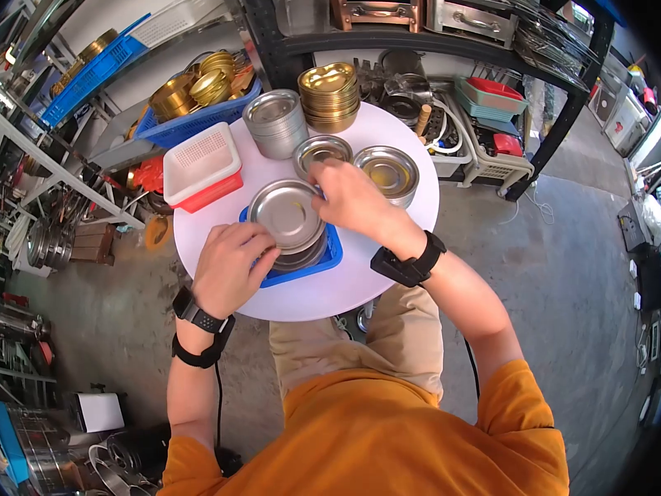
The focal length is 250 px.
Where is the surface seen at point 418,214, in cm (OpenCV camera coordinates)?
(16.3, -6.1, 44.6)

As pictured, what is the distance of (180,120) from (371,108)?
24.54 inches

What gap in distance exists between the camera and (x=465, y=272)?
0.279m

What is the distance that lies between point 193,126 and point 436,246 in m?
0.943

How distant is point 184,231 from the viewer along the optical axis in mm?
492

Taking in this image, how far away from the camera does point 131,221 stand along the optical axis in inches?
50.95

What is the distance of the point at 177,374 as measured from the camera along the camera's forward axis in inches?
10.52

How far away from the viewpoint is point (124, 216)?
120.2 centimetres

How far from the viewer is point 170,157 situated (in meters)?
0.474

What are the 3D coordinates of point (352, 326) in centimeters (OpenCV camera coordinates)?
(9.6, 32.5, 102.2)

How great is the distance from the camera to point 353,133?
1.865 ft

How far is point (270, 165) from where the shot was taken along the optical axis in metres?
0.548

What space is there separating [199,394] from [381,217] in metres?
0.337

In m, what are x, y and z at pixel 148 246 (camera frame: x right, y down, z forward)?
(-1.190, -0.013, 1.351)

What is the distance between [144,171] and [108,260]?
2.675 feet

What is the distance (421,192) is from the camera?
1.535 ft

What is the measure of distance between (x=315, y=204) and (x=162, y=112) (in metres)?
0.849

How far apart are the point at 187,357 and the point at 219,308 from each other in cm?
9.0
